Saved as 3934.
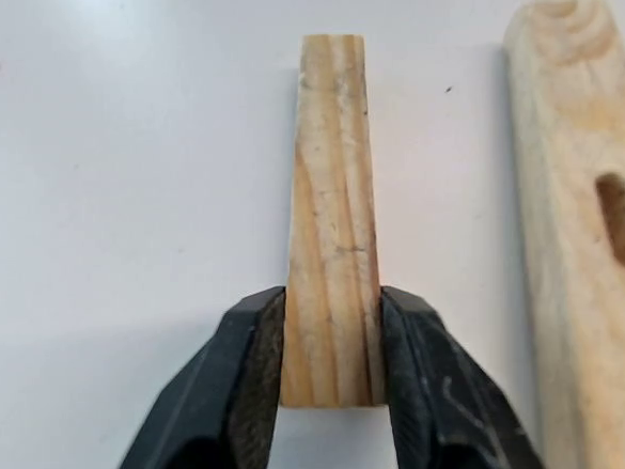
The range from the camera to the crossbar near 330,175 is 110 millimeters.
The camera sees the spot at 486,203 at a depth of 122 millimeters.
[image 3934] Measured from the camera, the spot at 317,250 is 100 millimeters away.
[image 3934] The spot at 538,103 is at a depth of 117 millimeters.
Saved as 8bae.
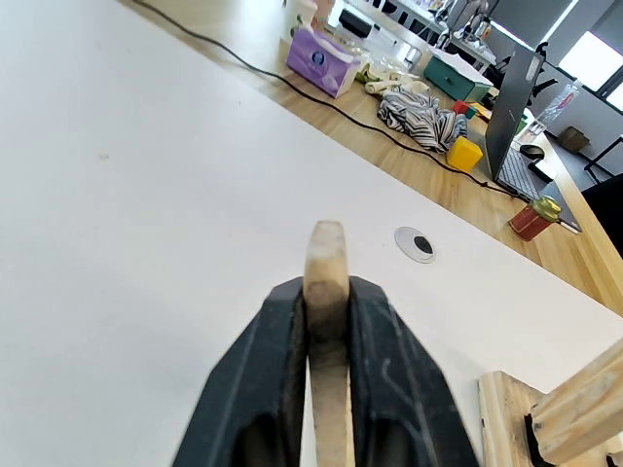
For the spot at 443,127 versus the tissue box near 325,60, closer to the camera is the tissue box near 325,60.
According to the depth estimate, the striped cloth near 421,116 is 664 millimeters from the camera.
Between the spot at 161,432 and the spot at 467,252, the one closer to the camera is the spot at 161,432.
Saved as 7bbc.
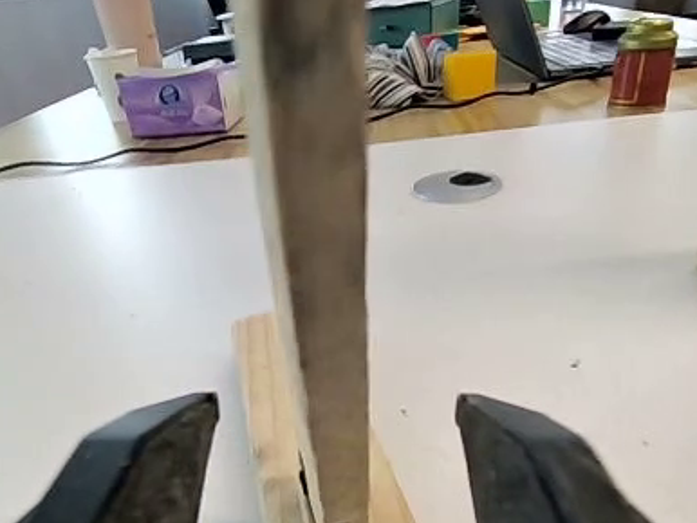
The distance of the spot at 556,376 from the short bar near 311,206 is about 158 millimeters.
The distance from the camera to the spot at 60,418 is 195 millimeters.
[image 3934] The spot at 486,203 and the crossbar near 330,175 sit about 62 millimeters from each other.
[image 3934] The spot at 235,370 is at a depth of 60 millimeters.
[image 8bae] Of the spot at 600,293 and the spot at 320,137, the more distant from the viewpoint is the spot at 600,293.
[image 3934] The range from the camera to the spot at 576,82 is 119 millimeters.
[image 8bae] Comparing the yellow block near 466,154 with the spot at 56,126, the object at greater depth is the yellow block near 466,154.
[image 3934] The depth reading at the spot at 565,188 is 102 millimeters.
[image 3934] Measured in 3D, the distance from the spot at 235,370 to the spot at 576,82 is 149 millimeters.
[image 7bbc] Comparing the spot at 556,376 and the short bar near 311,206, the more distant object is the spot at 556,376.
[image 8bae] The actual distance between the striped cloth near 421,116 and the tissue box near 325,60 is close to 240 millimeters.
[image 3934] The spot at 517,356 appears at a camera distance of 99 millimeters.
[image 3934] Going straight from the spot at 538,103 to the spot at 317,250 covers 96 millimeters.
